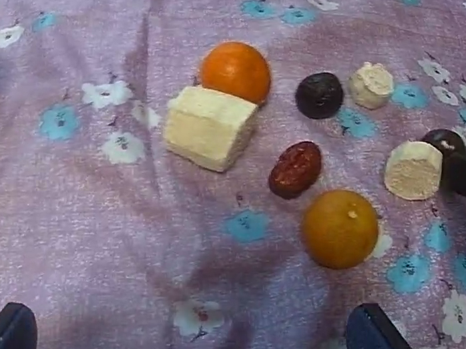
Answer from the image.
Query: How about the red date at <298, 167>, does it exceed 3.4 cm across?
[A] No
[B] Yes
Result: A
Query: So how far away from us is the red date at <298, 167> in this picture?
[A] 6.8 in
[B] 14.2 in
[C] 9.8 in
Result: A
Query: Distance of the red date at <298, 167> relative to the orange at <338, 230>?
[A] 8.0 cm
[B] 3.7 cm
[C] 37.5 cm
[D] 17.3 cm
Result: B
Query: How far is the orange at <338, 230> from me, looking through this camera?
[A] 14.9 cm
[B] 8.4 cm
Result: A
